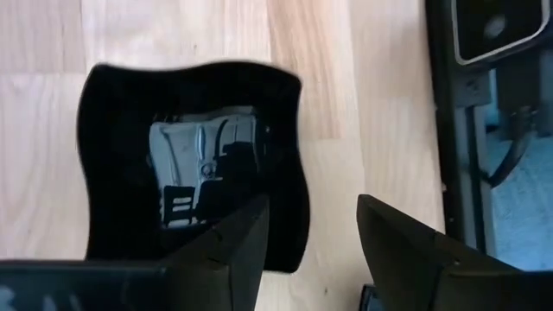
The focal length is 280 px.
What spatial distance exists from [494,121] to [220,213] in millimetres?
158

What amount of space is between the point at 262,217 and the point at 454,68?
5.44 inches

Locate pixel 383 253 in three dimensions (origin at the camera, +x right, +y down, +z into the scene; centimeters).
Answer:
(2.8, 2.6, 7.5)

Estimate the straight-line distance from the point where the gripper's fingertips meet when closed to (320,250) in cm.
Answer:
5.1

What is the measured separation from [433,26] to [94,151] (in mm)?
195

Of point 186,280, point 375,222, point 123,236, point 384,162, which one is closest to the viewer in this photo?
point 186,280

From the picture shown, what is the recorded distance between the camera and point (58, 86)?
135 mm

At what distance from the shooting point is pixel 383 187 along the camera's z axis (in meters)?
0.154

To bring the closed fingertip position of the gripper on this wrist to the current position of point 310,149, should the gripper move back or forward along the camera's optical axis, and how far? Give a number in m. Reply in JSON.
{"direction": "forward", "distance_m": 0.040}

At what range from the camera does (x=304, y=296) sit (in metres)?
0.146

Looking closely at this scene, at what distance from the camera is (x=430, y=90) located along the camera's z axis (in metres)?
0.161

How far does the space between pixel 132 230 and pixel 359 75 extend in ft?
0.467

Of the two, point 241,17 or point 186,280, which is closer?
point 186,280

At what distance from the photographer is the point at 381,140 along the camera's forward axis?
0.155 meters

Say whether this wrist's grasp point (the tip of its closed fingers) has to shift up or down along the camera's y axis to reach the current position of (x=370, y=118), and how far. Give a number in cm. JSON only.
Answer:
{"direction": "up", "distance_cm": 4.1}

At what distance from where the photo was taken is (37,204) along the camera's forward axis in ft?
0.433

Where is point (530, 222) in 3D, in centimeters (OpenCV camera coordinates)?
(14.9, 3.8, 16.5)

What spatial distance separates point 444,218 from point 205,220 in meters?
0.134

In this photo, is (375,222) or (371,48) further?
(371,48)

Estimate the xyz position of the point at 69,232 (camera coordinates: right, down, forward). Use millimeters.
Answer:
(-101, 36, 133)

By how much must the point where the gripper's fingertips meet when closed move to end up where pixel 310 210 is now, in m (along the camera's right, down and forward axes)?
(0.007, 0.009, 0.039)

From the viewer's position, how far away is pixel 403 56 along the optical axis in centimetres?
15.9

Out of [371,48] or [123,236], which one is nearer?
[123,236]

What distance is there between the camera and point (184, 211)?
0.138 meters

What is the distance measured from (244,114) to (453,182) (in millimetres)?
124

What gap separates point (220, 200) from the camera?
140 mm

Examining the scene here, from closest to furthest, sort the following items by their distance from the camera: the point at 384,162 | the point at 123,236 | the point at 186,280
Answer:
the point at 186,280, the point at 123,236, the point at 384,162
